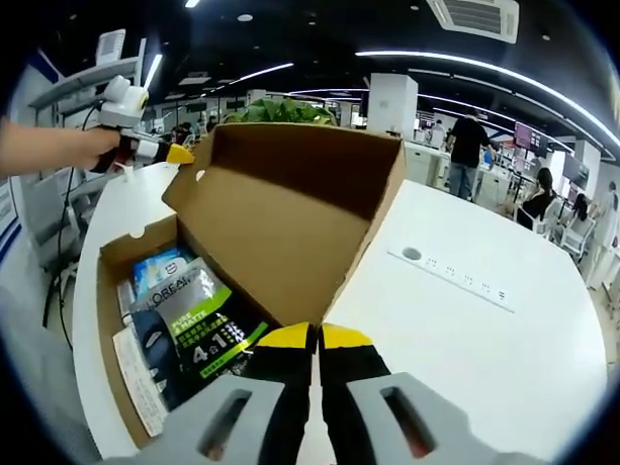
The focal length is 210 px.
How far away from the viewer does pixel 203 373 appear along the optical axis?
0.123 m

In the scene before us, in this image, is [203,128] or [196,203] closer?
[196,203]

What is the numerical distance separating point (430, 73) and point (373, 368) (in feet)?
18.956

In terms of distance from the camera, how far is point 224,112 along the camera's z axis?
543.2 centimetres

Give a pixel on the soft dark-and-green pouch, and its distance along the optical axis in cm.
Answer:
(197, 331), 15.7 cm

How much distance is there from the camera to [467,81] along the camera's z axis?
114.08 inches

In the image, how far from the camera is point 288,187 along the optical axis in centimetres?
21.3

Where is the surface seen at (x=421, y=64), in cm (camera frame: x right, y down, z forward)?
(243.0, -372.0, 310.1)

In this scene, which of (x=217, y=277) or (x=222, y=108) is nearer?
(x=217, y=277)

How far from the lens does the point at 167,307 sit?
0.574 feet

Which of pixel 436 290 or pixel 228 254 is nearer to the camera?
pixel 228 254

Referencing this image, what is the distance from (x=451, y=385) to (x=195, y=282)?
1.030 ft

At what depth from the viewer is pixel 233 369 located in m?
0.129

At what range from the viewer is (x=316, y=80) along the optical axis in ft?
17.072

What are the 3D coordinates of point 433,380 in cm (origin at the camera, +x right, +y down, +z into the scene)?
(13.8, 16.8, 16.6)

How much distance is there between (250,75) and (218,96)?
131.2 cm

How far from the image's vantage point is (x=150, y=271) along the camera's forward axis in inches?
10.11

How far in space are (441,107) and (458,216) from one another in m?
6.508

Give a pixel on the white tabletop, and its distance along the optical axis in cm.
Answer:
(476, 346), 19.2 cm
